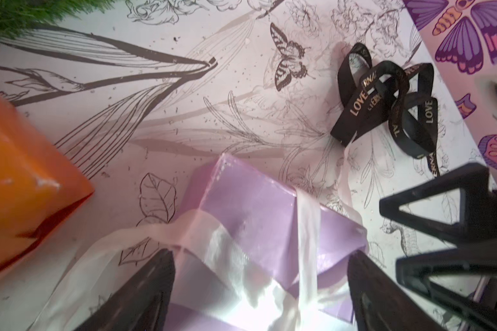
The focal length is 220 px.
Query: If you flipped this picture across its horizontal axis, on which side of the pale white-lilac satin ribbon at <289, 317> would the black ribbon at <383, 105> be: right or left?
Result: Right
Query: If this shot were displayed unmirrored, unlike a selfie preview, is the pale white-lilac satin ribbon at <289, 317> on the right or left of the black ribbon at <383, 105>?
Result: Left
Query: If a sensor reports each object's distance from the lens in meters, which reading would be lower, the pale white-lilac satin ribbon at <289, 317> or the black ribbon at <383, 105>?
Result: The pale white-lilac satin ribbon
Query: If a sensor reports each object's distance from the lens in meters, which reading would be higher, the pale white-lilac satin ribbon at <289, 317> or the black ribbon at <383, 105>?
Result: The black ribbon
